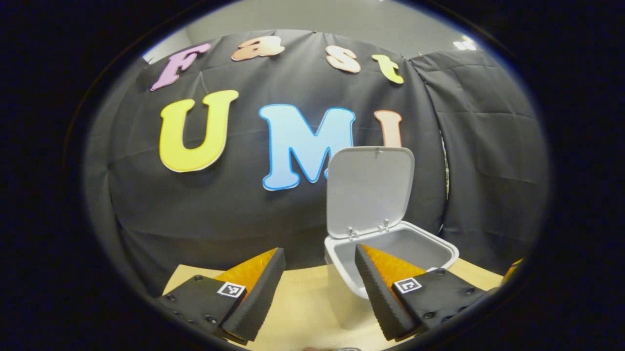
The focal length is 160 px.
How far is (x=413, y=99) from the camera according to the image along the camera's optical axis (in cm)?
65.7

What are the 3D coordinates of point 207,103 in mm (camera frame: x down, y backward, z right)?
(-327, -431, -403)

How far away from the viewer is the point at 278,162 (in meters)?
0.527

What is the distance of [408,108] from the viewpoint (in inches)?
26.23

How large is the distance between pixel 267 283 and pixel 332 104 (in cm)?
66.6

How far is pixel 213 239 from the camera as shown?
478 millimetres

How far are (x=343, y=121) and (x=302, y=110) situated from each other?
0.172m

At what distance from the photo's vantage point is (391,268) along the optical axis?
87 mm

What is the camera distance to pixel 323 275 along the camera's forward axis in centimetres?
49.7

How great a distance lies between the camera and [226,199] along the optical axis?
48.8 cm

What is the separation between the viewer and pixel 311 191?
581 millimetres

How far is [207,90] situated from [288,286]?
0.909 m

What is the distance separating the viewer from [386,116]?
63.5 centimetres

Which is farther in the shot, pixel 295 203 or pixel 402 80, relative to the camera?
pixel 402 80

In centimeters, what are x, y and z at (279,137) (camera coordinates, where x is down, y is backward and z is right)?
(-16.3, -51.9, -11.7)

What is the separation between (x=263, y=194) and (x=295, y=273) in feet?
1.236

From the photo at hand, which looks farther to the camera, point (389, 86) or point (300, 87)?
point (389, 86)

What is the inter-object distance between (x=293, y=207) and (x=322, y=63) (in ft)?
2.470

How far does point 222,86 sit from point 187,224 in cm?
64.3

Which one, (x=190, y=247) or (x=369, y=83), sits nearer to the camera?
(x=190, y=247)

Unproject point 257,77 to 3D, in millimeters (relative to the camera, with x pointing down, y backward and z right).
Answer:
(-468, -477, -227)
